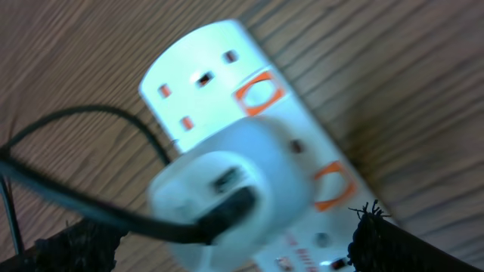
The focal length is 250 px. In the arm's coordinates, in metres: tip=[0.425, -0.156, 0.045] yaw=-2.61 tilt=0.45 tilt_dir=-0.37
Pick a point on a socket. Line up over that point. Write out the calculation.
Socket: pixel (204, 68)
Where the gripper would land: (239, 224)
Gap right in the picture ≈ -0.027 m
Gap up in the picture ≈ 0.066 m
Picture right, in the arm's axes = (cos(yaw), sin(yaw)) = (cos(-2.61), sin(-2.61)) = (-0.862, -0.507)
Picture up, in the arm's axes = (-sin(yaw), cos(yaw)) = (0.507, -0.862)
Move = gap right × picture right + gap up × picture up = -0.027 × (-0.862, -0.507) + 0.066 × (0.507, -0.862) = (0.057, -0.043) m
Goal = tip + move = (0.425, -0.156) + (0.057, -0.043) = (0.482, -0.199) m
Distance to move = √(0.057² + (-0.043)²) = 0.071 m
Lined up before the move (within 0.02 m)? 0.071 ≥ 0.02, so no
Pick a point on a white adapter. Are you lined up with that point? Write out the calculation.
White adapter: pixel (226, 185)
Where the gripper would land: (239, 224)
Gap right in the picture ≈ -0.004 m
Gap up in the picture ≈ 0.017 m
Picture right, in the arm's axes = (cos(yaw), sin(yaw)) = (cos(-2.61), sin(-2.61)) = (-0.862, -0.507)
Picture up, in the arm's axes = (-sin(yaw), cos(yaw)) = (0.507, -0.862)
Move = gap right × picture right + gap up × picture up = -0.004 × (-0.862, -0.507) + 0.017 × (0.507, -0.862) = (0.012, -0.013) m
Goal = tip + move = (0.425, -0.156) + (0.012, -0.013) = (0.437, -0.169) m
Distance to move = √(0.012² + (-0.013)²) = 0.018 m
Lined up (within 0.02 m)? 0.018 < 0.02, so yes
